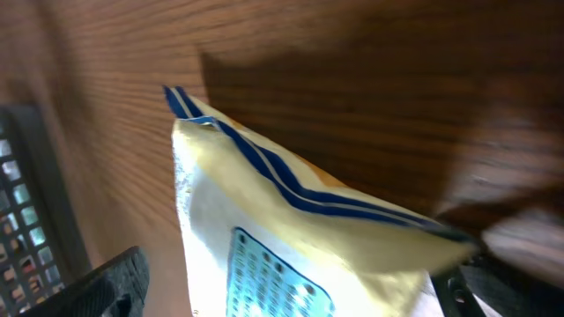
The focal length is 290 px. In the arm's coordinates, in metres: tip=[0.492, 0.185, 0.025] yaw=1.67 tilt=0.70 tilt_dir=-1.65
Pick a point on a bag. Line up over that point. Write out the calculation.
Bag: pixel (273, 254)
Going straight down, the gripper lands at: (278, 262)
Error right in the image: about 0.011 m
Error up in the image: about 0.016 m
Image right, in the arm's axes = (cos(yaw), sin(yaw)) = (cos(1.67), sin(1.67)) = (-0.099, 0.995)
Image up, in the arm's axes = (-sin(yaw), cos(yaw)) = (-0.995, -0.099)
Move = error right * image right + error up * image up = 0.011 * (-0.099, 0.995) + 0.016 * (-0.995, -0.099) = (-0.017, 0.009) m
Goal = tip + move = (0.492, 0.185) + (-0.017, 0.009) = (0.475, 0.194) m
Length of the move = sqrt((-0.017)^2 + 0.009^2) = 0.019 m
Already lined up (within 0.02 m)? 0.019 < 0.02, so yes
